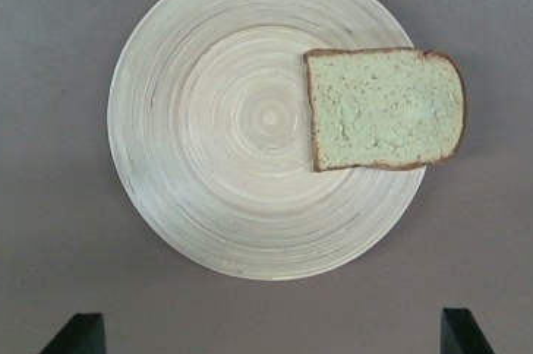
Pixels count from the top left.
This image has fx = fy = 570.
- What move do the gripper fingers need, in their own frame, to reach the plate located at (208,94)? Reply in plain English.
- 9.1 cm left, 4.0 cm up and 39.5 cm forward in the hand's frame.
- lateral/vertical alignment correction for the bread
Answer in a sentence.
- Translate 7.7 cm right and 3.1 cm up.
- How far does the hand need to go straight ahead to be even with the bread? Tell me briefly.
- Something like 35.1 cm.
